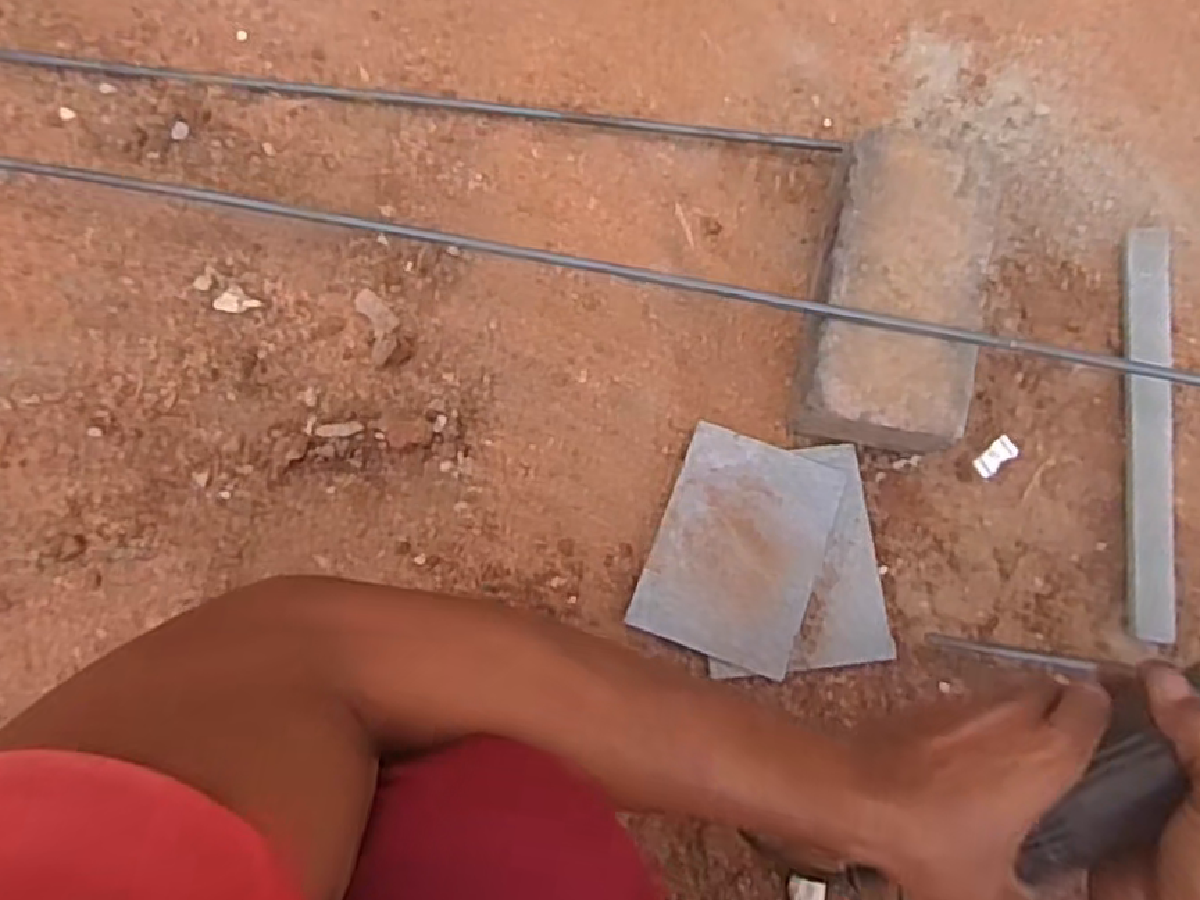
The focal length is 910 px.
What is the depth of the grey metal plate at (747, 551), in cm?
63.2
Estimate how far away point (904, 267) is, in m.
0.601
